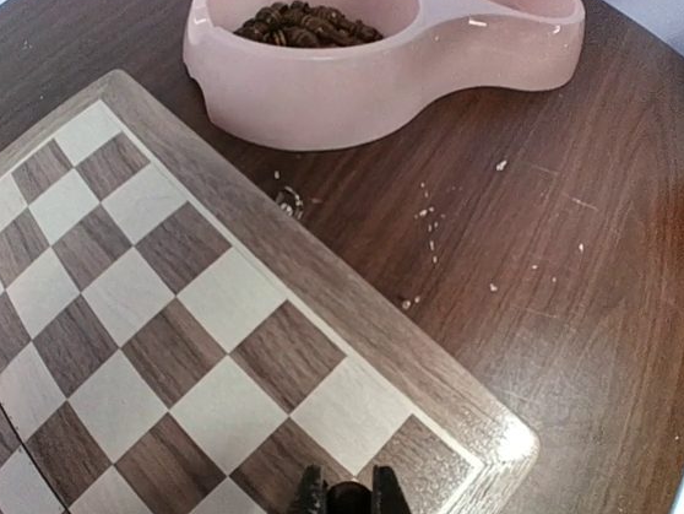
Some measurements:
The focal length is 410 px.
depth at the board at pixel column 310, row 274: 0.156 metres
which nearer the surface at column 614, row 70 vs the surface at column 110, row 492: the surface at column 110, row 492
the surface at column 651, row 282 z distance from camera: 0.196 metres
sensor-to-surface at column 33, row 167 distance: 0.168 metres
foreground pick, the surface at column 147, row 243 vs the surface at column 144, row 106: the surface at column 147, row 243
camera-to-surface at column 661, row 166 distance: 0.241 metres
